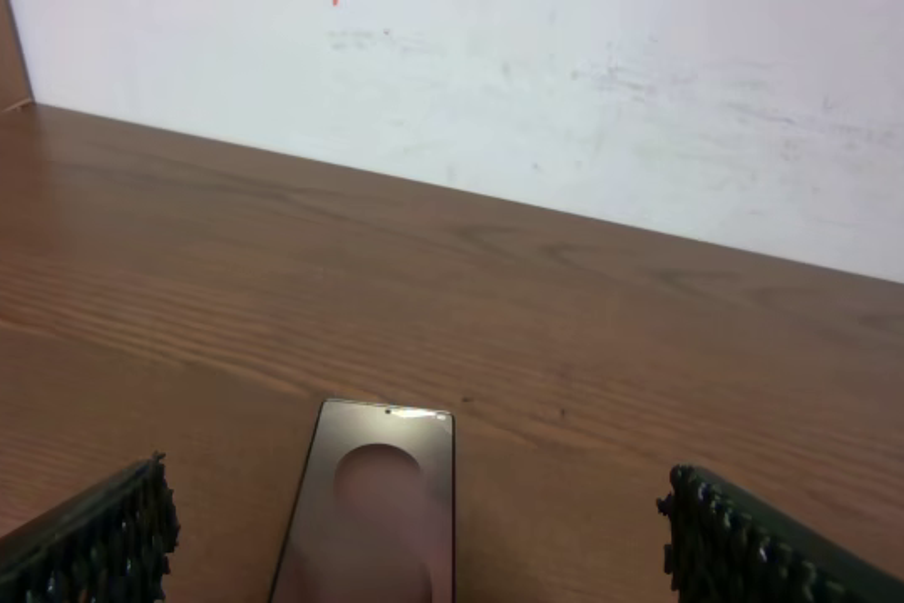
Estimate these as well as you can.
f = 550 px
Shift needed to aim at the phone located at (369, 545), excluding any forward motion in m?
left 0.030 / down 0.139
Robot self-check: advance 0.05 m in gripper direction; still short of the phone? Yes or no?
Yes.
